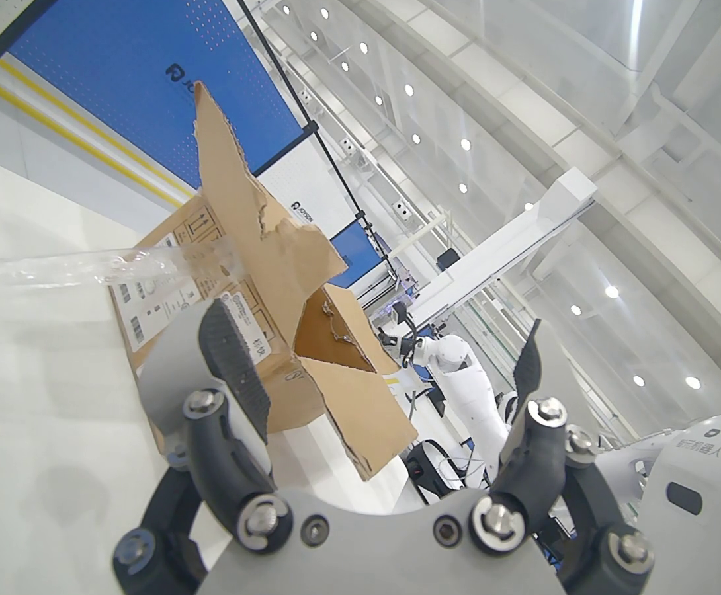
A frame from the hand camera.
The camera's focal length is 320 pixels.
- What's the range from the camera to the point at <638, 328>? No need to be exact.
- Roughly 5.0m from the viewpoint.
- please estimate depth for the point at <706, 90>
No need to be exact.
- Looks like 3.0m.
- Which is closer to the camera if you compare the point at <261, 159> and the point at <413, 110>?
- The point at <261, 159>.
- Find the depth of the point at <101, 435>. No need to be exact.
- That's 0.3m.
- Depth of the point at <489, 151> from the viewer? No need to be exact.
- Roughly 5.6m from the viewpoint.
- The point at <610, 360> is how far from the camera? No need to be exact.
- About 5.9m.
